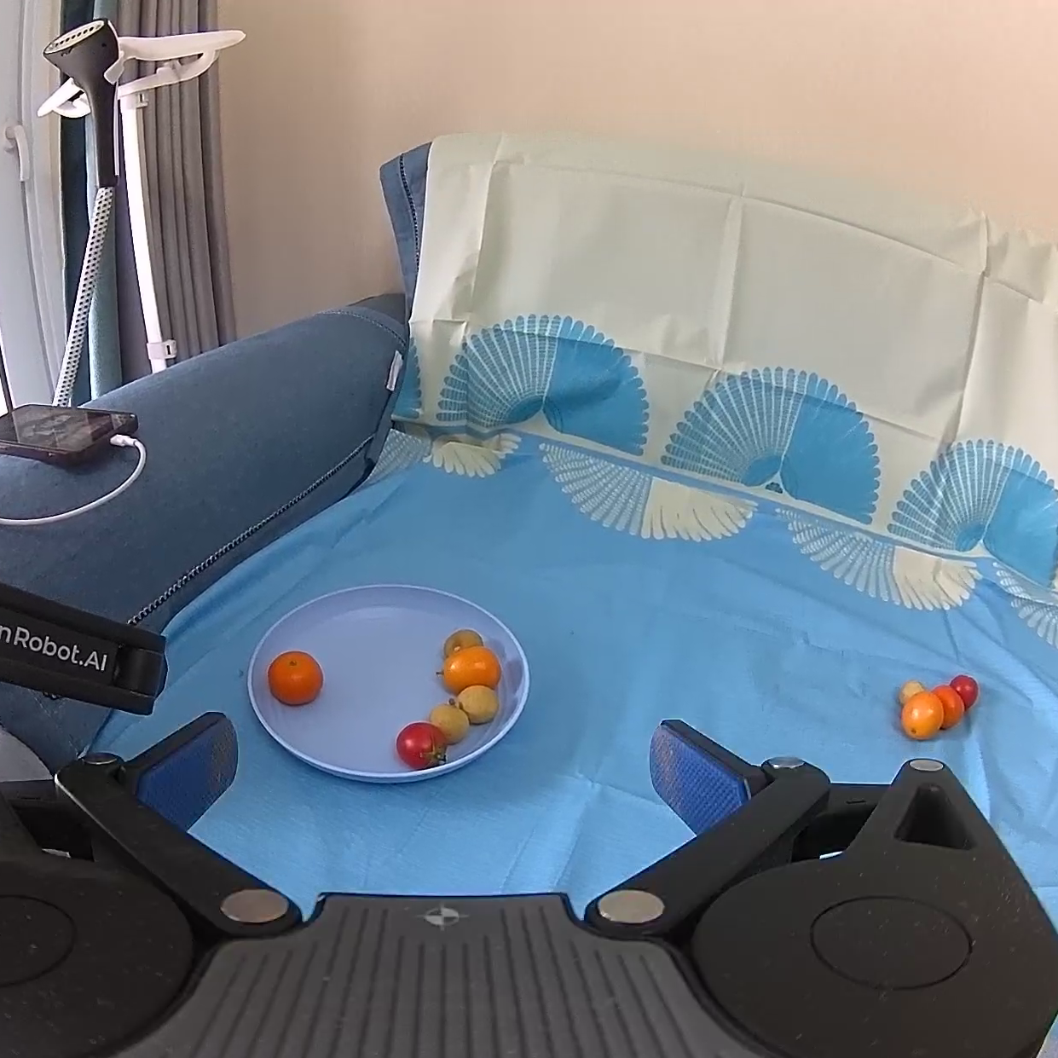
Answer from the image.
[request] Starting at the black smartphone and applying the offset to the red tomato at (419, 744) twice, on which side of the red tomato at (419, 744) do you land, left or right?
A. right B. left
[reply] A.
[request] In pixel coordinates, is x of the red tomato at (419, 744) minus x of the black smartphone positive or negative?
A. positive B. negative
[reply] A.
